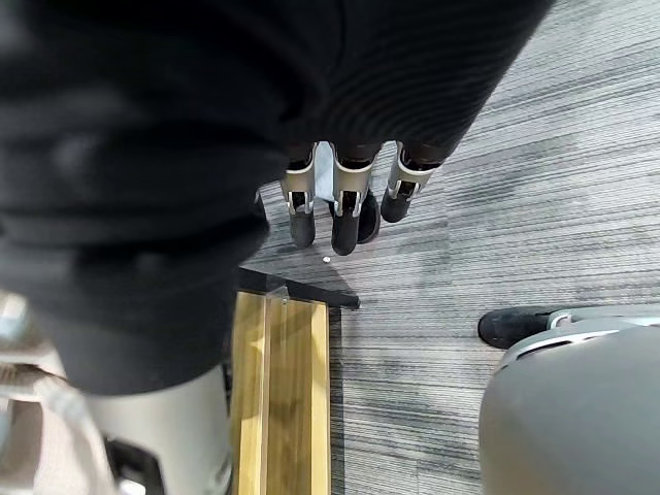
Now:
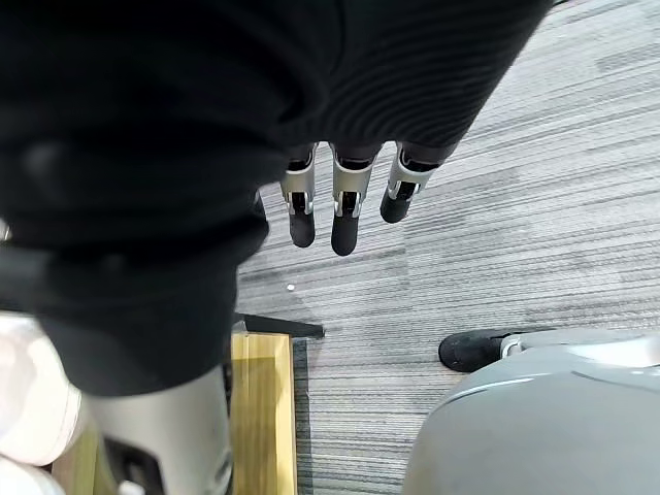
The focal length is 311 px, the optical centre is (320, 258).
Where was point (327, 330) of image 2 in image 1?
[362, 302]
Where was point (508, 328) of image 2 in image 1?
[555, 306]
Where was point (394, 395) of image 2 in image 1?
[428, 368]
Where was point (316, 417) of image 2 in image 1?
[349, 384]
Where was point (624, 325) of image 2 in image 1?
out of view
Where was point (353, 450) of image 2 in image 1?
[384, 417]
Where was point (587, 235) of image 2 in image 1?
[650, 208]
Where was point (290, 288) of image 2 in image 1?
[326, 260]
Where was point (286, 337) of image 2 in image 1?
[322, 306]
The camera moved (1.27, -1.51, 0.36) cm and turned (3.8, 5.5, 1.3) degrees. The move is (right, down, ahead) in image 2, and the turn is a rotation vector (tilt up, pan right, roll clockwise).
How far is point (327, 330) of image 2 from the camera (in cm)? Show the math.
Match in image 1: (362, 302)
Lens distortion: small
Without the rotation = (362, 302) rotated by (-3.8, -5.5, -1.3) degrees = (333, 322)
Parallax in y = 322 - 330 = -8 px, too small to triangulate
Estimated depth ~ 61.6 cm
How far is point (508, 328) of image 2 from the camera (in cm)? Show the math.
Match in image 1: (555, 306)
Lens distortion: small
Without the rotation = (555, 306) rotated by (-3.8, -5.5, -1.3) degrees = (515, 319)
Parallax in y = 319 - 328 = -9 px, too small to triangulate
Estimated depth ~ 49.0 cm
